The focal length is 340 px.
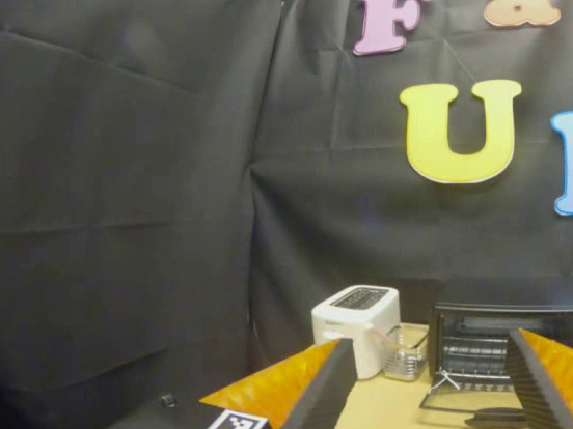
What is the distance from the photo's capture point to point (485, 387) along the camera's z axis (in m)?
0.474

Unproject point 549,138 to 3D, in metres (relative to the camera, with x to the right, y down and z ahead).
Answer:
(0.678, -0.233, 0.650)

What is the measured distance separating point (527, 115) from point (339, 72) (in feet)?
2.118

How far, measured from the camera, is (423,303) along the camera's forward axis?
86.0cm

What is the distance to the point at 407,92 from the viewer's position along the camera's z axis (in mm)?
886

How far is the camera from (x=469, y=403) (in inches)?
17.79

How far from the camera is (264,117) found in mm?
1157

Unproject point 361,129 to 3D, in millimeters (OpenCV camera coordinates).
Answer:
(220, -297, 967)

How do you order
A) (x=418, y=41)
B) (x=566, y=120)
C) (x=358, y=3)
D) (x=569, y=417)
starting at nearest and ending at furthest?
(x=569, y=417)
(x=566, y=120)
(x=418, y=41)
(x=358, y=3)

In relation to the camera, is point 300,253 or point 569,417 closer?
point 569,417

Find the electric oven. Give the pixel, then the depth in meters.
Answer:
(571, 329), 0.389 meters

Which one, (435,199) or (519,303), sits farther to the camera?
(435,199)

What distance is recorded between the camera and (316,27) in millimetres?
1133

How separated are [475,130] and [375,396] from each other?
2.634 feet

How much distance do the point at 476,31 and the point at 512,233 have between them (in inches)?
29.19

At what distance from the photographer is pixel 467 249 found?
78.3 centimetres

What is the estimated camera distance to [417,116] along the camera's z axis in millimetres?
858

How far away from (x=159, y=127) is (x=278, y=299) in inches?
28.82
